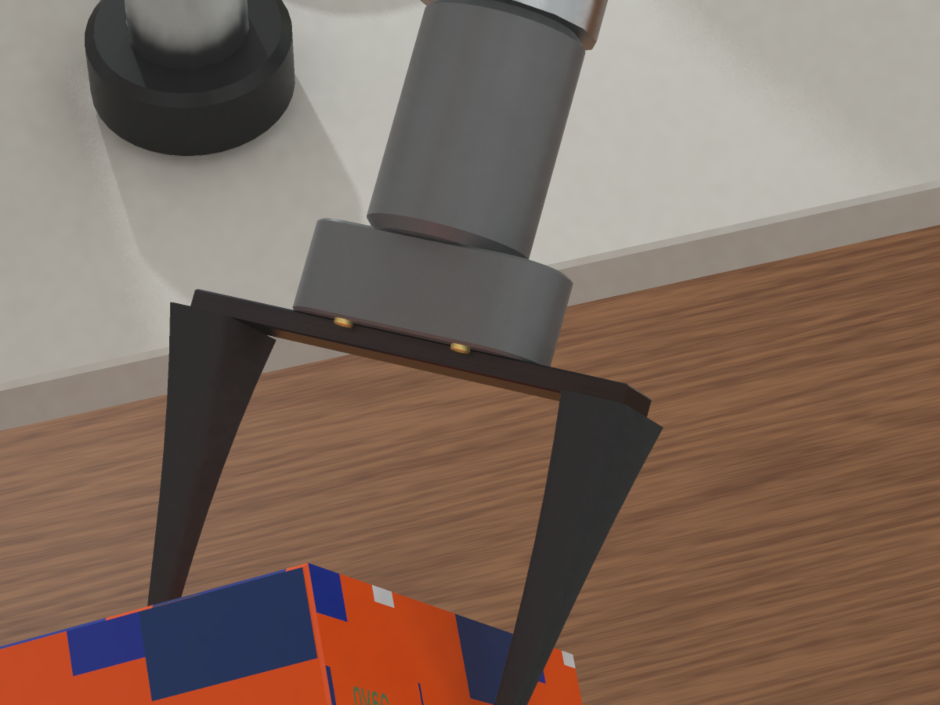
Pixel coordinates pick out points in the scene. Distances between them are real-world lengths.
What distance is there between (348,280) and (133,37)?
1.387ft

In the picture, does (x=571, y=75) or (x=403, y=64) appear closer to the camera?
(x=571, y=75)

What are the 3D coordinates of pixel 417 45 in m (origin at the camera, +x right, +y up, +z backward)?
(-0.014, 0.080, -0.770)

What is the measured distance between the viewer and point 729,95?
1198 mm

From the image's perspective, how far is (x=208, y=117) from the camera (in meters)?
1.154

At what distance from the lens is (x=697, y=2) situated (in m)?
1.233

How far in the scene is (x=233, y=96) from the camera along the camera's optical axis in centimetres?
115.2

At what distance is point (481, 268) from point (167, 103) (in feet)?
1.391

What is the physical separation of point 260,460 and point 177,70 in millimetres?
786

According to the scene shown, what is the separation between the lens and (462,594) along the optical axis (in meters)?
1.853

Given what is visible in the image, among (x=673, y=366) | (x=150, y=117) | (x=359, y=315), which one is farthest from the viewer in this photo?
(x=673, y=366)

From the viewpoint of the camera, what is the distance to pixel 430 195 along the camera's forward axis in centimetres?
75.1

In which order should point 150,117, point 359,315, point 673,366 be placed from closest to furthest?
point 359,315
point 150,117
point 673,366

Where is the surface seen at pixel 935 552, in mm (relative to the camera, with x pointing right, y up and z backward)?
(296, -127, -1876)

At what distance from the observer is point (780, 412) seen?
194.9 centimetres

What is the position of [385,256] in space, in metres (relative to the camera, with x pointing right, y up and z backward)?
(-0.022, 0.025, -0.760)

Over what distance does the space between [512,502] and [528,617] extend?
3.822 ft

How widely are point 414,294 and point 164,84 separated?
1.377 feet

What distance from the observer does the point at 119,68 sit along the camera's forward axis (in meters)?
1.156

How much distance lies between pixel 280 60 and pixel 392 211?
0.420m

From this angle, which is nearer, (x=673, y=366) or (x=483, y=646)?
(x=483, y=646)

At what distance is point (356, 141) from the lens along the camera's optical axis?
1180mm

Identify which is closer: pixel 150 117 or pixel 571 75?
pixel 571 75
